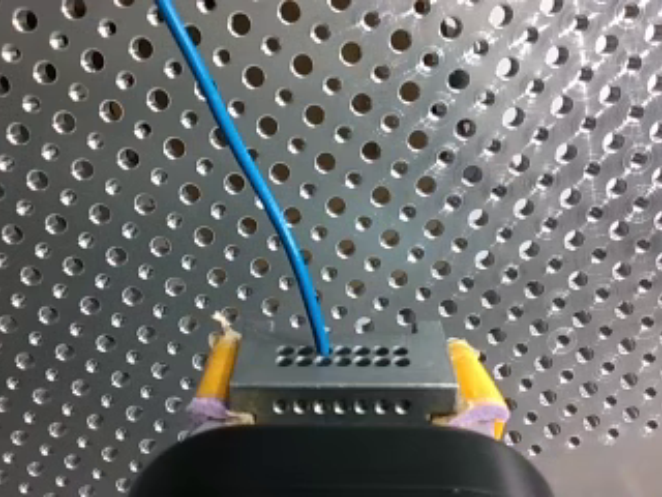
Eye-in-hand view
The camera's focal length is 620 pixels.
The scene depth at the spot at (183,100) is 0.257 meters.
Along the camera's viewing axis, the spot at (352,121) is 0.260 meters out.
Of the spot at (125,452) and the spot at (503,88), the one with the larger depth is the spot at (125,452).
The 3D distance between the spot at (557,241) and the spot at (352,121) comes to 0.107 meters.
The distance from the camera to the spot at (85,332) is 0.292 meters.
